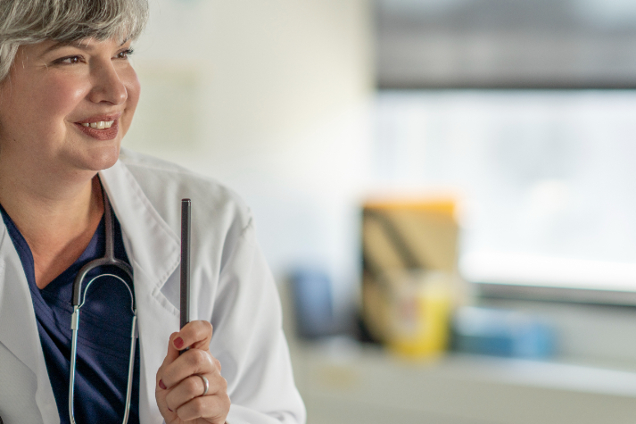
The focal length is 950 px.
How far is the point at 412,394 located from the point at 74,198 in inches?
82.3

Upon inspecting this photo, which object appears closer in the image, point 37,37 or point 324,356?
point 37,37

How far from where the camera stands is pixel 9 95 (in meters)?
1.43

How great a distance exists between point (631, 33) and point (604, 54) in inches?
4.7

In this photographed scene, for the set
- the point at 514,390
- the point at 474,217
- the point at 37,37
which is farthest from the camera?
the point at 474,217

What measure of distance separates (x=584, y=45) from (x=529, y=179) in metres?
0.54

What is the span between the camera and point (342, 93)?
3796 mm

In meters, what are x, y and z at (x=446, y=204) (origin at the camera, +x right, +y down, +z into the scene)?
(0.48, -0.03, 3.55)

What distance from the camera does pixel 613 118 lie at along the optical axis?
344 centimetres

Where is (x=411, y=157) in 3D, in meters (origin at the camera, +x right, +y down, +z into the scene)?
(0.38, -0.22, 3.86)

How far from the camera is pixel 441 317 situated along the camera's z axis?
3.50 metres

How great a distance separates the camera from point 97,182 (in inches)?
61.9

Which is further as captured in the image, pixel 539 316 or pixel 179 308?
pixel 539 316

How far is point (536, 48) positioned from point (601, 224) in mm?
701

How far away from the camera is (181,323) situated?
1.42m

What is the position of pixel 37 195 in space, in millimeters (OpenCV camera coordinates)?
(-429, -25, 1474)

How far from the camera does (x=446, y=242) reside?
11.7 feet

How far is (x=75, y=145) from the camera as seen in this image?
141 centimetres

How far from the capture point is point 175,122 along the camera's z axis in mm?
3021

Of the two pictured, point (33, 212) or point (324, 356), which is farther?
point (324, 356)

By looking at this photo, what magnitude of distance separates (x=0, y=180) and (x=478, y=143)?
251 cm

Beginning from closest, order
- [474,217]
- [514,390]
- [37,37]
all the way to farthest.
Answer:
[37,37] → [514,390] → [474,217]

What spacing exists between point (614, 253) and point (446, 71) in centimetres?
95
